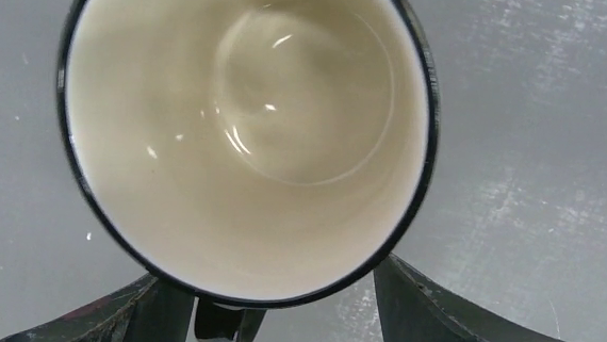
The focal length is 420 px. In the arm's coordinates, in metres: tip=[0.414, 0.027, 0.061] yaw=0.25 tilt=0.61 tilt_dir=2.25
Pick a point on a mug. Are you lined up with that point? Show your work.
Mug: at (247, 90)
Spot straight below the gripper: (314, 220)
Error right in the picture ≈ -0.026 m
Error up in the picture ≈ 0.057 m
Picture right, in the arm's axes = (cos(yaw), sin(yaw)) = (cos(0.25), sin(0.25)) = (0.969, 0.247)
Picture up, in the arm's axes = (-sin(yaw), cos(yaw)) = (-0.247, 0.969)
Move = error right × picture right + error up × picture up = -0.026 × (0.969, 0.247) + 0.057 × (-0.247, 0.969) = (-0.039, 0.049) m
Goal = tip + move = (0.414, 0.027) + (-0.039, 0.049) = (0.375, 0.076) m
Length of the move = √((-0.039)² + 0.049²) = 0.063 m
Lined up (within 0.02 m)? 0.063 ≥ 0.02, so no
